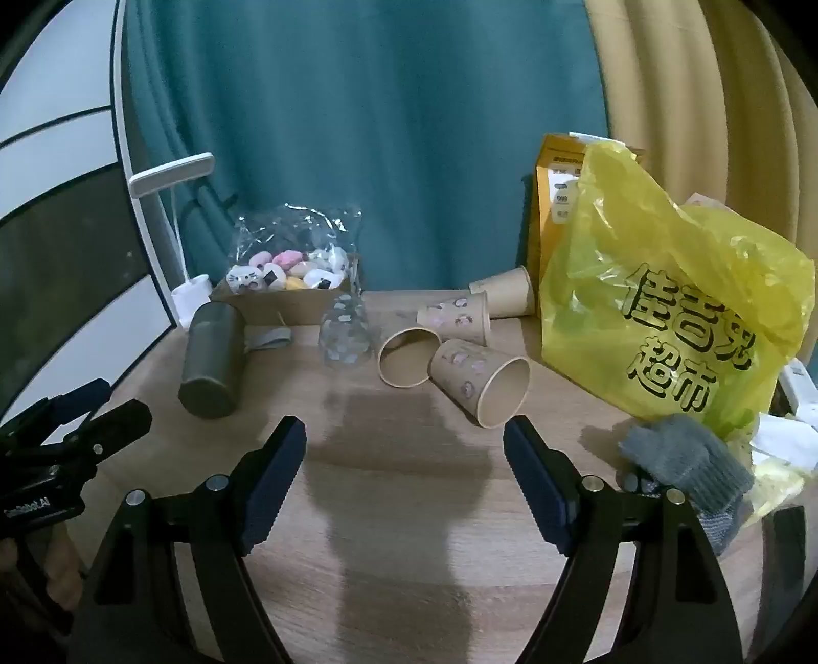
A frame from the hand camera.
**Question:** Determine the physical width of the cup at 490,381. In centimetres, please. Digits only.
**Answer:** 6.1

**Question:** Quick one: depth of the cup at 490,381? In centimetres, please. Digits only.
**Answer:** 25.1

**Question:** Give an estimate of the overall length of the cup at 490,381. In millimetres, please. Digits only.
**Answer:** 99

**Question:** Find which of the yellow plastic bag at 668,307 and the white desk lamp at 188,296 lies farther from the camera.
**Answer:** white desk lamp

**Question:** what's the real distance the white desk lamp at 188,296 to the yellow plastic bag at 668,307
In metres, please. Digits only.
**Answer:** 0.736

